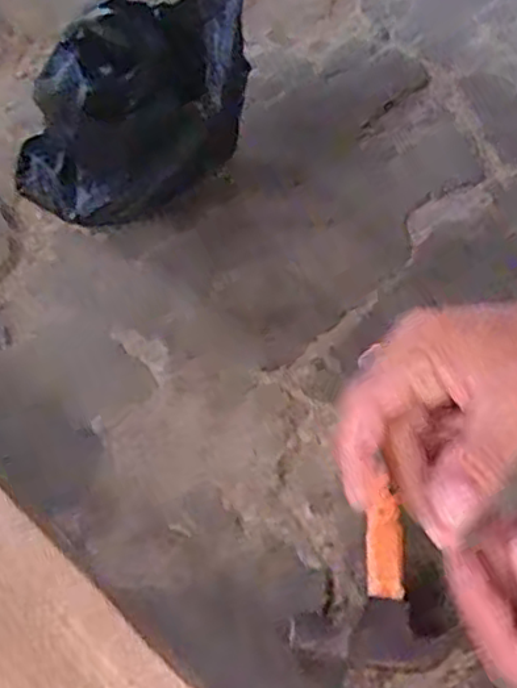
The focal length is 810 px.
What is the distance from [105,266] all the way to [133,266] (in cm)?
2.5

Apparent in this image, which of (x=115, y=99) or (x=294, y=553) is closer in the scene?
(x=294, y=553)

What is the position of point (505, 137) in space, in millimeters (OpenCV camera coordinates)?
(223, -186, 722)

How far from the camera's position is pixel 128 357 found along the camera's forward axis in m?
0.61

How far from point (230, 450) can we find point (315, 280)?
0.16 m

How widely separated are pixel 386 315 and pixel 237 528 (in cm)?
19.5

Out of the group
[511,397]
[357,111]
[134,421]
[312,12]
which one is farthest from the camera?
[312,12]

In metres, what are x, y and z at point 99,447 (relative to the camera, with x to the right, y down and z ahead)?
(-0.109, 0.071, 0.558)

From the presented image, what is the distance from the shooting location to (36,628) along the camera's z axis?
0.44m

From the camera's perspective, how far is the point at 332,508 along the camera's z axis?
52.1cm

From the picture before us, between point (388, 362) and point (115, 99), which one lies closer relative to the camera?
point (388, 362)

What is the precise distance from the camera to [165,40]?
60.5cm

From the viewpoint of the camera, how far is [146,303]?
2.086 ft

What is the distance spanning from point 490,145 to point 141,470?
1.387ft

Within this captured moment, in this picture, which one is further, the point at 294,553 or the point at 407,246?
the point at 407,246

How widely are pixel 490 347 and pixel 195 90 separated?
0.38 meters

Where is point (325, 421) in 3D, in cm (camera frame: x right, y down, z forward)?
(4.6, 5.3, 56.2)

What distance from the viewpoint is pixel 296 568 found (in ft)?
1.66

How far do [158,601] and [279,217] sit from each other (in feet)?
1.08

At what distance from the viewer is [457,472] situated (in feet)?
1.00

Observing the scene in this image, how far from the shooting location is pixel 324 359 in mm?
589

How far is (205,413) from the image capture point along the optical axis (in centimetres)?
57.3

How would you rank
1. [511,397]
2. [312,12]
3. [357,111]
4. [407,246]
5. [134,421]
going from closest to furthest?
1. [511,397]
2. [134,421]
3. [407,246]
4. [357,111]
5. [312,12]
